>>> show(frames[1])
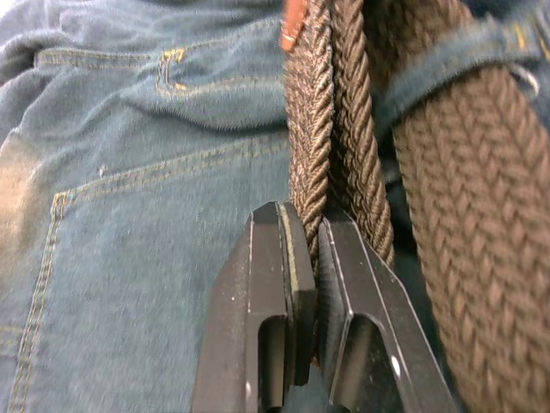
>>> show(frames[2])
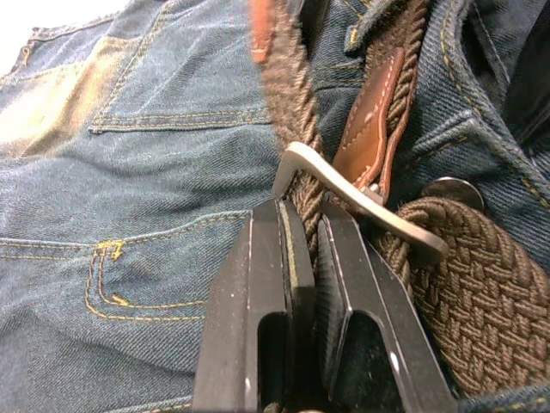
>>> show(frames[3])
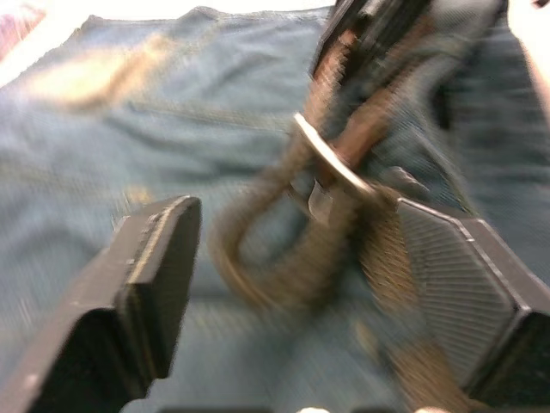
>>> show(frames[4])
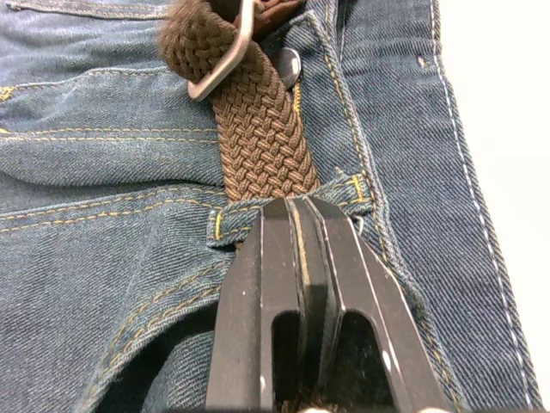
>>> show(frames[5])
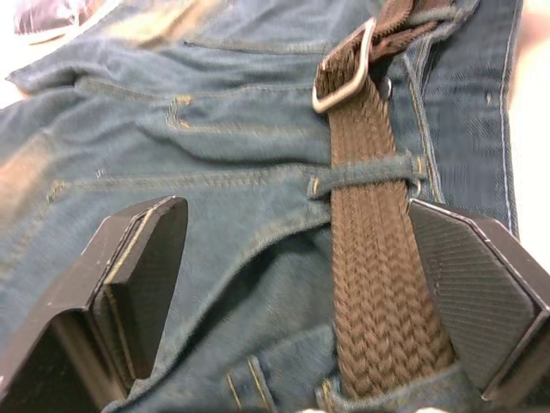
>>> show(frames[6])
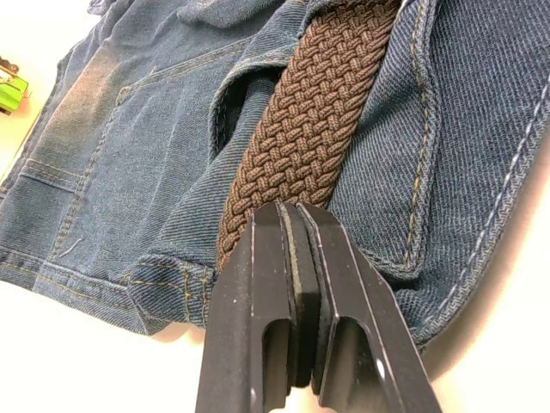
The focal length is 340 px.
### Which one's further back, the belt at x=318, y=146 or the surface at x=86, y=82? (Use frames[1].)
The surface at x=86, y=82, by depth.

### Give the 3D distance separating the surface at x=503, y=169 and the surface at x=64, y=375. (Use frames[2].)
They're about 7in apart.

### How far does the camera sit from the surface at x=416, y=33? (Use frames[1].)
4in.

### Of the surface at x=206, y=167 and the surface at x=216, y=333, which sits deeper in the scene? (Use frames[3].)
The surface at x=206, y=167 is the farther one.

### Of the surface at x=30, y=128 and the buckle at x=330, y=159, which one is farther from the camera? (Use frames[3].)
The surface at x=30, y=128, by depth.

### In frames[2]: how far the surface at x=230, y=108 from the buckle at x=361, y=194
I get 5in.

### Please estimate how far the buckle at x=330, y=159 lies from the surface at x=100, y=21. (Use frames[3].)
About 19in.

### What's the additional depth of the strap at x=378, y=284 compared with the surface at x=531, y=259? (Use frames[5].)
by 2in

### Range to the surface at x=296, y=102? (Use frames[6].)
Around 4in.

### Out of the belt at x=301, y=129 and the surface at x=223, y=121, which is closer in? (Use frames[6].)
That's the belt at x=301, y=129.

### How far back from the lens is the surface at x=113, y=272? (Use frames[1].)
The depth is 7in.

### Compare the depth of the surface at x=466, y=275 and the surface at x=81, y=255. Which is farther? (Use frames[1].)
the surface at x=81, y=255

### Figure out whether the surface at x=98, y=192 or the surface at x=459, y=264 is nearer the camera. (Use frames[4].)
The closer one is the surface at x=459, y=264.

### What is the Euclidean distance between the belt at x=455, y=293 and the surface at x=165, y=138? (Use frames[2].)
My estimate is 7in.

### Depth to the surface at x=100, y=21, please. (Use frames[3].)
Approximately 18in.

